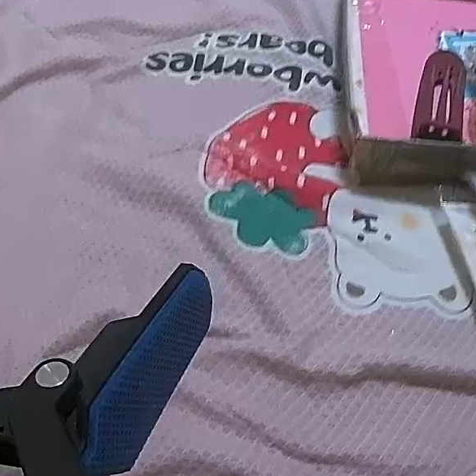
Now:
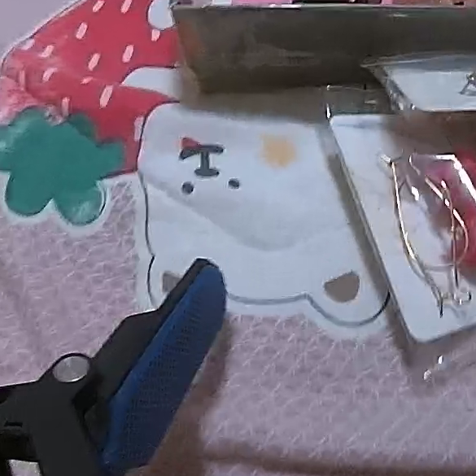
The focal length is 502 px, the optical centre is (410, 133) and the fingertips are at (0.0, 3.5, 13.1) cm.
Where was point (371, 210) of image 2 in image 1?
[467, 255]
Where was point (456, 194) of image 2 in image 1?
out of view
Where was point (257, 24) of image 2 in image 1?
[401, 149]
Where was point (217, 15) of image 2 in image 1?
[379, 142]
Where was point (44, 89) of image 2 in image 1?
[252, 170]
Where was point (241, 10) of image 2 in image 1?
[393, 142]
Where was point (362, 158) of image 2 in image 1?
[461, 227]
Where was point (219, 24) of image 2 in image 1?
[379, 147]
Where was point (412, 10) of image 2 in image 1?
out of view
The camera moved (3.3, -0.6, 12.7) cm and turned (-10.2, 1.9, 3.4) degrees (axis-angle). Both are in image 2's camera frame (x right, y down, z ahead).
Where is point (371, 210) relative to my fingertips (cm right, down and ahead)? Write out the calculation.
In image 1: (467, 255)
Lens distortion: small
Corrected for the turn = (467, 255) rotated by (10.2, -1.9, -3.4) degrees = (453, 160)
Shift in x = 453 - 371 = 82 px
Pixels from centre = 453 - 410 = 43 px
Depth = (focal length * move right - pixels from centre * move ahead) / shift = (502 * 3.3 - 43 * 12.7) / 82 = (1656.6 - 546.1) / 82 = 1110.5 / 82 = 13.5 cm
Right of the camera = (x - centre x) * depth / focal length = (371 - 410) * 13.5 / 502 = -1.0 cm
Down from the camera = (y - centre y) * depth / focal length = (210 - 133) * 13.5 / 502 = 2.1 cm
Offset = (right, down, depth) - fingertips = (-1.0, 2.1, 13.5) - (0.0, 3.5, 13.1) = (-1.0, -1.4, 0.4) cm
Between the fingers? maybe
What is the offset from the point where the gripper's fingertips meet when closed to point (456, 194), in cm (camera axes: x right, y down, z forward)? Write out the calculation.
In image 1: out of view, so can't triangulate
Depth by eye ~ 13.8 cm
Right of the camera = (x - centre x) * depth / focal length = (456 - 410) * 13.8 / 502 = 1.3 cm
Down from the camera = (y - centre y) * depth / focal length = (194 - 133) * 13.8 / 502 = 1.7 cm
Offset = (right, down, depth) - fingertips = (1.3, 1.7, 13.8) - (0.0, 3.5, 13.1) = (1.3, -1.8, 0.7) cm
Between the fingers? maybe
